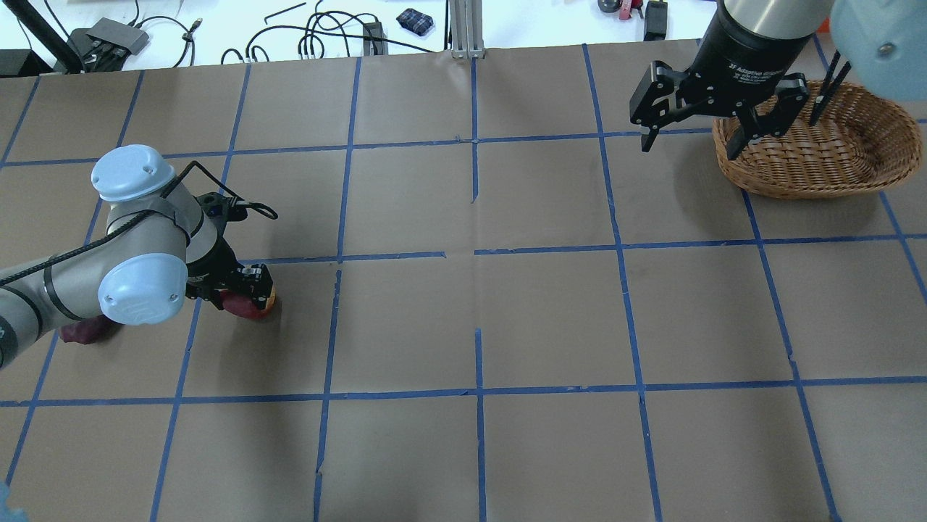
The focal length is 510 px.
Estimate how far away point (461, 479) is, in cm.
73.4
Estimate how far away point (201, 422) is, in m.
0.793
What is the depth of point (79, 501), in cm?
75.1
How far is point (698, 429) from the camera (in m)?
0.746
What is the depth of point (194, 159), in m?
0.992
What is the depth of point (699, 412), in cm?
75.4
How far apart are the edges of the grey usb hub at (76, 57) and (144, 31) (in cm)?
16.2
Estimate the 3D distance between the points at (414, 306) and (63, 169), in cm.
78.0
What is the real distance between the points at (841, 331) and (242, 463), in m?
0.947
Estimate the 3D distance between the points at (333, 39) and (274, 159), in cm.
40.9
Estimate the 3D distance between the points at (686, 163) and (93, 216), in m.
1.121
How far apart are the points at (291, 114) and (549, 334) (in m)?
0.683
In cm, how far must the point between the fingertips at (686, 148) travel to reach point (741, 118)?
7.6
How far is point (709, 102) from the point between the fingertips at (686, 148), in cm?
9.2
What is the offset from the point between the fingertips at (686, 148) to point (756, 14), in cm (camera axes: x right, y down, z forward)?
-2.7, -5.9, -18.0
